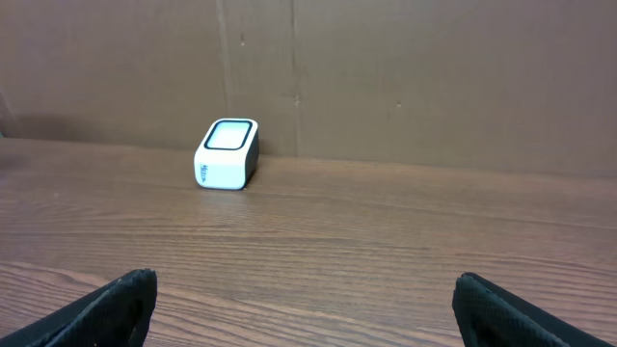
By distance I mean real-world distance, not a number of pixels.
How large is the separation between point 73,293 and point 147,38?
505 mm

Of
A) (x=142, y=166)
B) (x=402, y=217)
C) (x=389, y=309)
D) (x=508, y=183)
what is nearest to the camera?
(x=389, y=309)

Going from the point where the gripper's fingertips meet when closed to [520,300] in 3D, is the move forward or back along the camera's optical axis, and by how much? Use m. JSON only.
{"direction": "back", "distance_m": 0.023}

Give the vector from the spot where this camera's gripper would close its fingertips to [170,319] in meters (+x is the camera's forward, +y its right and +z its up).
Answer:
(0.202, -0.129, -0.107)

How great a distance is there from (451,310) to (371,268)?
0.293 feet

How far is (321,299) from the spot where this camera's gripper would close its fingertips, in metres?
0.24

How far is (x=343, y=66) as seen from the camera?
22.10 inches

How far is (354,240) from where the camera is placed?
1.315 feet

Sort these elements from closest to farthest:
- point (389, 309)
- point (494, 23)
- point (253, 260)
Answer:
point (389, 309)
point (253, 260)
point (494, 23)

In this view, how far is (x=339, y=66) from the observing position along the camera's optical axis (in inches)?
22.17

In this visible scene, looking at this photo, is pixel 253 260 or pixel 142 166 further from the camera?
pixel 142 166

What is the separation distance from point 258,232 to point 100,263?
19.0cm

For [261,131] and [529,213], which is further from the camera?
[261,131]

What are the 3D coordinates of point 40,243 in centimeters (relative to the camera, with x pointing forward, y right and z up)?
(40.7, -35.0, -9.5)

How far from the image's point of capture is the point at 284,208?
1.547 ft

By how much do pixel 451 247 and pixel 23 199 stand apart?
665 mm

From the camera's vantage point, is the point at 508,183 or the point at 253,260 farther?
the point at 508,183

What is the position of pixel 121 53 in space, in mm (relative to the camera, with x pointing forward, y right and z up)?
(656, -389, 250)

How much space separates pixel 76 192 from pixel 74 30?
1.225 feet

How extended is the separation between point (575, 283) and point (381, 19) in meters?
0.45

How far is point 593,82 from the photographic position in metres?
0.49

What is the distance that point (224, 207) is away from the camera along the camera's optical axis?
1.568ft

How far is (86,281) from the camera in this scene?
34.3 centimetres

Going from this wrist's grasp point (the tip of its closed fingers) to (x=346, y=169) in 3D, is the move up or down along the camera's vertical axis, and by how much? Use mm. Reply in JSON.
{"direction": "up", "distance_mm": 39}

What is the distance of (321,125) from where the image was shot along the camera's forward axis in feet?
2.03

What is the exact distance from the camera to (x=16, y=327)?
0.29 m

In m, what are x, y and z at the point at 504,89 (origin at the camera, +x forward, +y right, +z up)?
(0.517, 0.332, 0.138)
